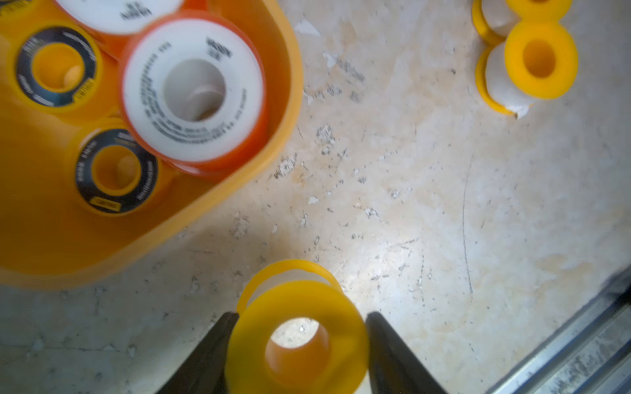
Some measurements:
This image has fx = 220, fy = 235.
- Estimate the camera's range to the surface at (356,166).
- Approximately 16.9 centimetres
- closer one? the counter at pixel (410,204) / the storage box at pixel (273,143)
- The storage box
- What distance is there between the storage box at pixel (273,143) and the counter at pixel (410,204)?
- Approximately 12.4 centimetres
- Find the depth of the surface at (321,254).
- Approximately 16.4 centimetres
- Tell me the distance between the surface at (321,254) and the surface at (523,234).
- Approximately 16.7 centimetres
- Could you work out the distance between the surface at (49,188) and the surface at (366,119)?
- Approximately 20.9 centimetres
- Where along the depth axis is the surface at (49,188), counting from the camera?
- Approximately 12.9 centimetres
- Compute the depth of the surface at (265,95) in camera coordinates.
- Approximately 11.1 centimetres
